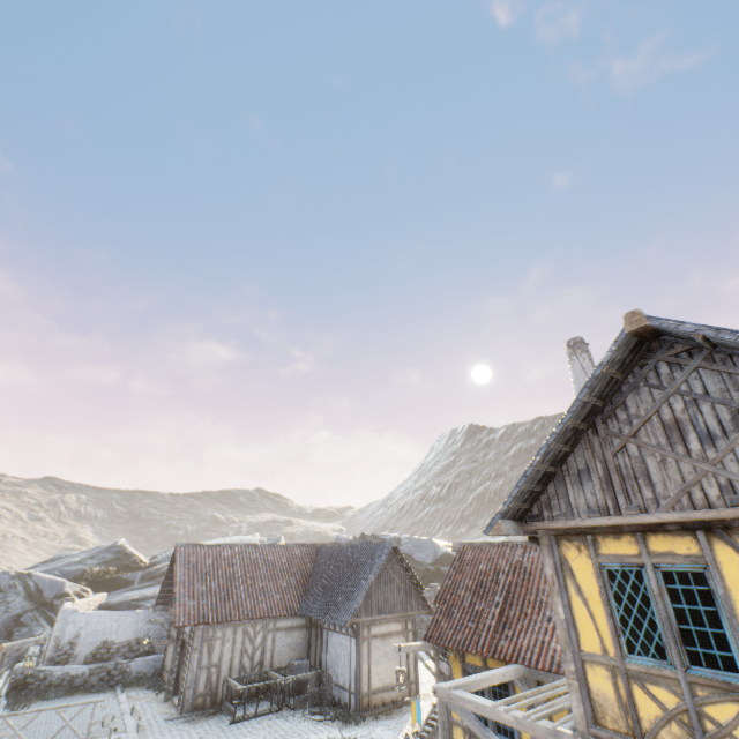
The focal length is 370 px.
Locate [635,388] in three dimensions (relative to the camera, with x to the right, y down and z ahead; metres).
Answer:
(4.47, 0.32, 6.21)

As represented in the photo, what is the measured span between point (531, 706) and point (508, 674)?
1048mm

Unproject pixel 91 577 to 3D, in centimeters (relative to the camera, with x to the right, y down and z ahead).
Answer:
(-2257, 1694, 3003)

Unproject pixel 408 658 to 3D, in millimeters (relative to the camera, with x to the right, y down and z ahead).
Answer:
(1641, 12268, 15672)

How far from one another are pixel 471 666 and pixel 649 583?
305 inches

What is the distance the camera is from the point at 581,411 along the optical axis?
642 cm

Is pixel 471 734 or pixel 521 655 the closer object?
pixel 521 655

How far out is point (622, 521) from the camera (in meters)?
5.85

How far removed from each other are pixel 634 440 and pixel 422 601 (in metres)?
14.8

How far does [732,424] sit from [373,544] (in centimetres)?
1557

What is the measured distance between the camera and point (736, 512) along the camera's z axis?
4.84 metres

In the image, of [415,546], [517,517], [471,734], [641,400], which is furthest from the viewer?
[415,546]

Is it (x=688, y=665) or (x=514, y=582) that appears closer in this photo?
(x=688, y=665)

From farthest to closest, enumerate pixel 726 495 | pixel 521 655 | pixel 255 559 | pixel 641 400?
pixel 255 559 > pixel 521 655 > pixel 641 400 > pixel 726 495

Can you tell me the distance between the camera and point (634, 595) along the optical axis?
575 centimetres

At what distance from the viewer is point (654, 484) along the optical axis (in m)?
5.68

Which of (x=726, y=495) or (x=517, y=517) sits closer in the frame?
(x=726, y=495)

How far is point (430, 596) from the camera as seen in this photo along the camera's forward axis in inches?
1109

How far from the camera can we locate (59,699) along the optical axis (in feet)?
52.3

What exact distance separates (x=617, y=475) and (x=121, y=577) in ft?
125

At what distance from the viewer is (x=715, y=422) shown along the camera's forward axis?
17.3 feet

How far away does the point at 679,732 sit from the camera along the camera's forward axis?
16.4 ft

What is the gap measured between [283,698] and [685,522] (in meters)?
16.2
